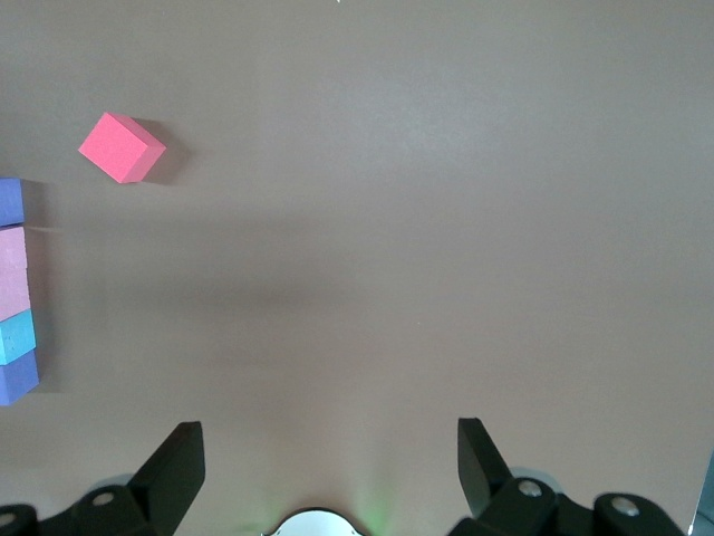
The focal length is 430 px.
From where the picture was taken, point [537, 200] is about 621 mm away.
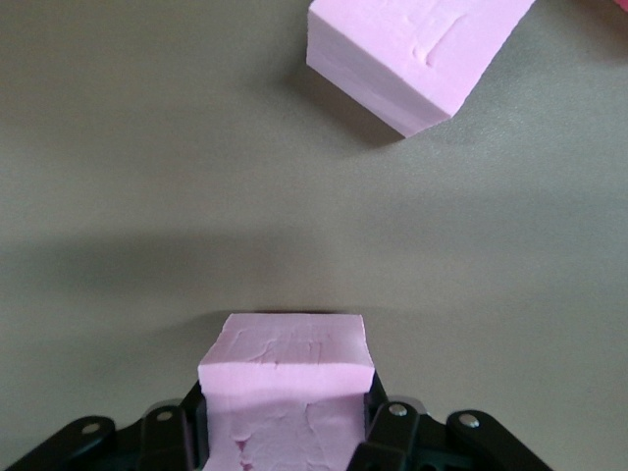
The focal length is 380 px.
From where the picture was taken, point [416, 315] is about 204 mm away.
